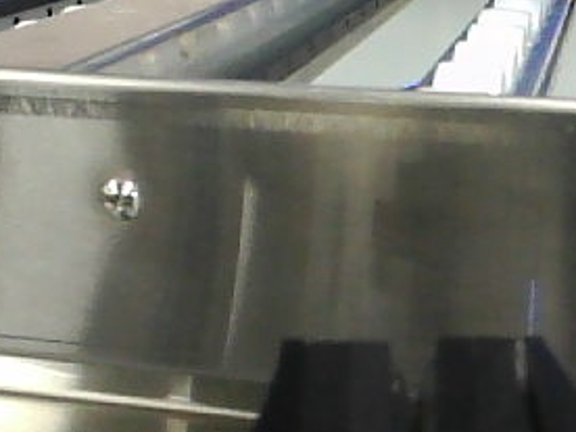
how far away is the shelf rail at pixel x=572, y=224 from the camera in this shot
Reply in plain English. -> About 18 cm from the camera.
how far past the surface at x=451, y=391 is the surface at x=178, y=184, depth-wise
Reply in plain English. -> The surface at x=178, y=184 sits 11 cm further back.
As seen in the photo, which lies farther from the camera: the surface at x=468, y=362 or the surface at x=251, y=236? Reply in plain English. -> The more distant is the surface at x=251, y=236.
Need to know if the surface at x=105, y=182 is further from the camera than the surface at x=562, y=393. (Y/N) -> Y
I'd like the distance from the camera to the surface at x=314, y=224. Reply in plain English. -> That's 20 cm.
